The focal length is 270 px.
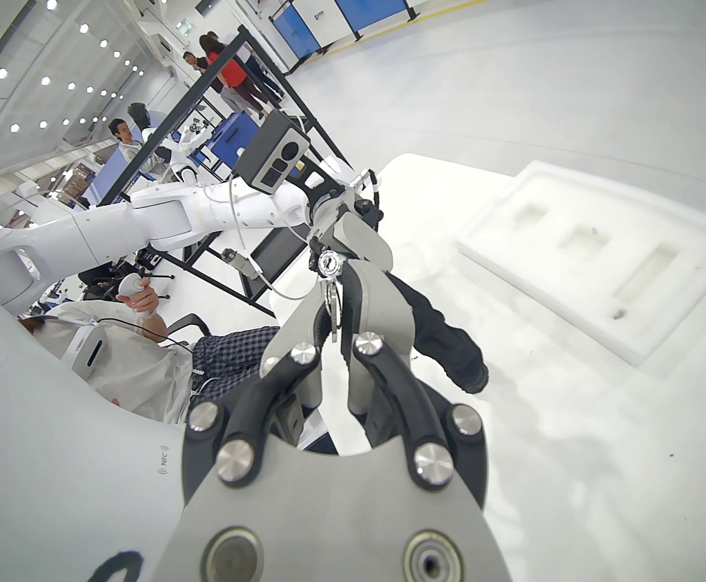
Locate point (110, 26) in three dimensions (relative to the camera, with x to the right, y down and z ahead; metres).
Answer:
(-3.960, -4.220, 3.864)

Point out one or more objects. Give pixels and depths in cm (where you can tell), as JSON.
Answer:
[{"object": "white foam tray", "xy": [551, 276], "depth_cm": 36.1}, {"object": "keyhole", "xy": [329, 262]}]

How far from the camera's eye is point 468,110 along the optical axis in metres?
1.603

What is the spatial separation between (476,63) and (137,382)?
265.8 cm

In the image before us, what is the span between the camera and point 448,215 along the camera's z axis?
0.558 meters

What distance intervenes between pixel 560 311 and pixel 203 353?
3.219ft

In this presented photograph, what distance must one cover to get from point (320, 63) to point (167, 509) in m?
5.774

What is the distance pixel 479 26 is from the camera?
6.796 ft

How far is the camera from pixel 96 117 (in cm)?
463.7

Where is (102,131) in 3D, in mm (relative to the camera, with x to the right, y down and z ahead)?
(-4718, -2830, 4768)

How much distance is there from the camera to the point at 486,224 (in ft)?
1.524

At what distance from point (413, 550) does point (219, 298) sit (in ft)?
8.140

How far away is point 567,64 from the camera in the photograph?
132.8 cm

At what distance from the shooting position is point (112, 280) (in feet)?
9.421

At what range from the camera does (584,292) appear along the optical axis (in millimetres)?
327

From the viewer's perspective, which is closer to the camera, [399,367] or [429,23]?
[399,367]

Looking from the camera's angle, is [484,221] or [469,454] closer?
[469,454]

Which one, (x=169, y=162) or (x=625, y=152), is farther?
(x=169, y=162)
